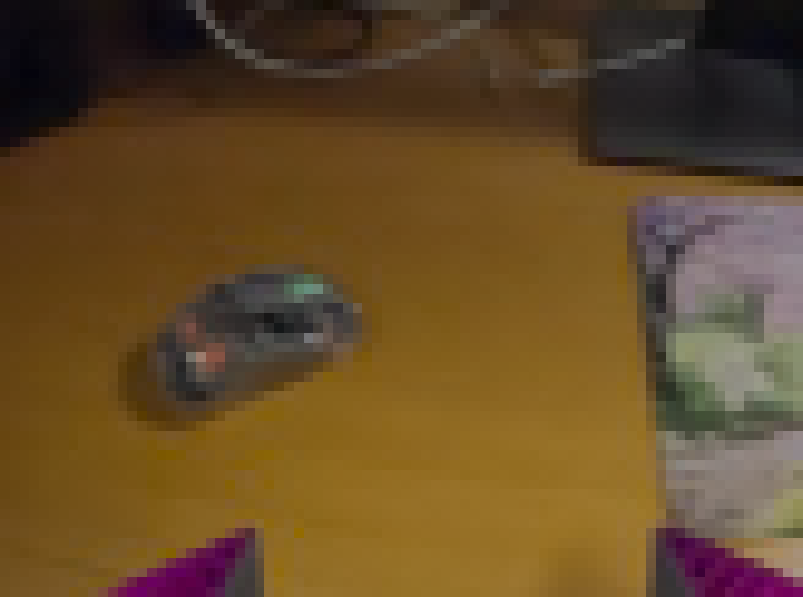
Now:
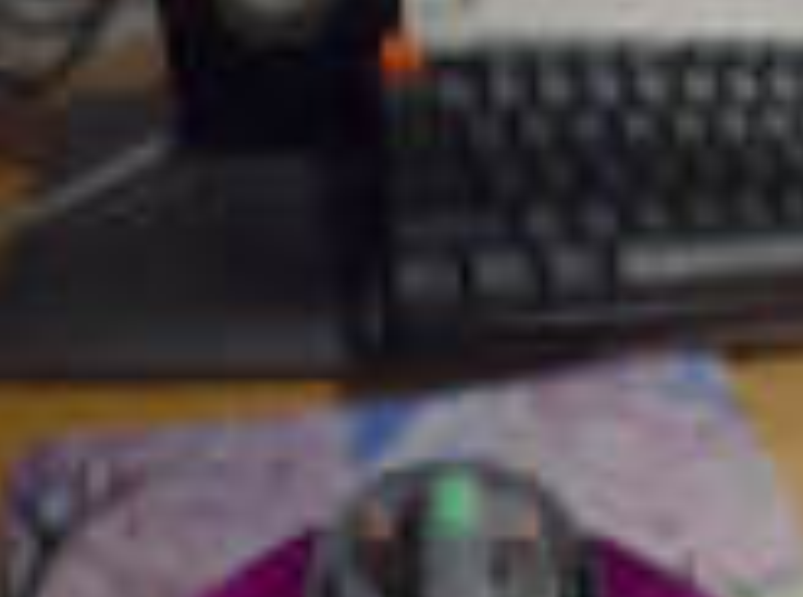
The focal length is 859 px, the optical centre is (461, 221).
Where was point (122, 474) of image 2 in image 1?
[710, 218]
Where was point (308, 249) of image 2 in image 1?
[794, 116]
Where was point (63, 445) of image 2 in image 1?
[666, 199]
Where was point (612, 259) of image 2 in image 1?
out of view
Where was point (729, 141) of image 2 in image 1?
out of view
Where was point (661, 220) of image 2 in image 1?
out of view
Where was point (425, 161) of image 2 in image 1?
out of view
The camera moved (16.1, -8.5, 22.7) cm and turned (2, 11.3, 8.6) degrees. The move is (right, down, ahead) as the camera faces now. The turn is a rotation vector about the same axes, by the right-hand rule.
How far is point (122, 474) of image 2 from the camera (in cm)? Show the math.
In image 1: (710, 218)
Lens distortion: too large to triangulate
Estimated depth ≈ 26.8 cm
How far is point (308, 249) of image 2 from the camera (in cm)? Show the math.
In image 1: (794, 116)
Lens distortion: too large to triangulate
Estimated depth ≈ 34.1 cm
